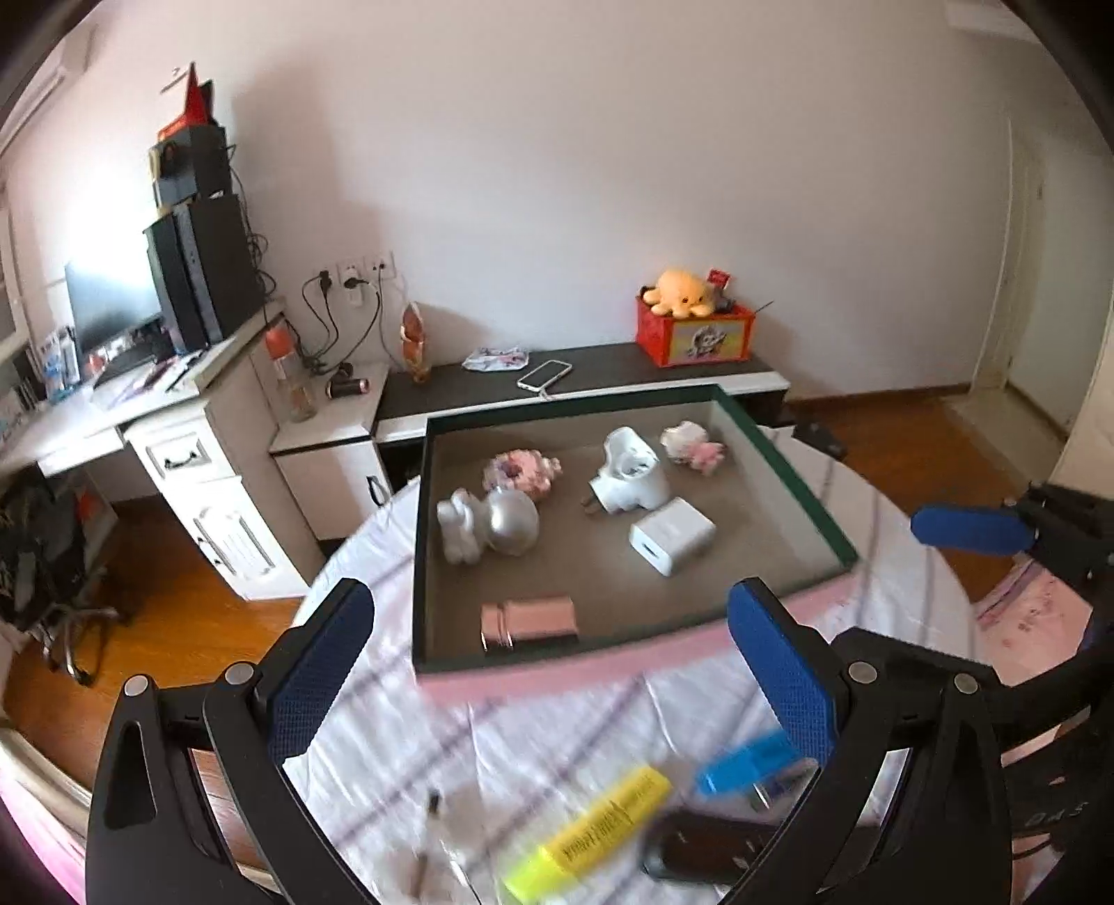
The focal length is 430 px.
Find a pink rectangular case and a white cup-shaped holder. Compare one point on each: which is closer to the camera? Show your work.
Pink rectangular case: pixel (530, 620), depth ≈ 22.1 cm
White cup-shaped holder: pixel (627, 480), depth ≈ 31.4 cm
Depths: 22.1 < 31.4
Answer: pink rectangular case
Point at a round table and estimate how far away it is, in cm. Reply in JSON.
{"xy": [899, 530], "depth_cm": 29.4}
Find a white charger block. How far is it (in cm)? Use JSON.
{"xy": [672, 537], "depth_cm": 29.0}
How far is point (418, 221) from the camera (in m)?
1.029
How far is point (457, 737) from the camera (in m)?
0.207
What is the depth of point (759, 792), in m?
0.153
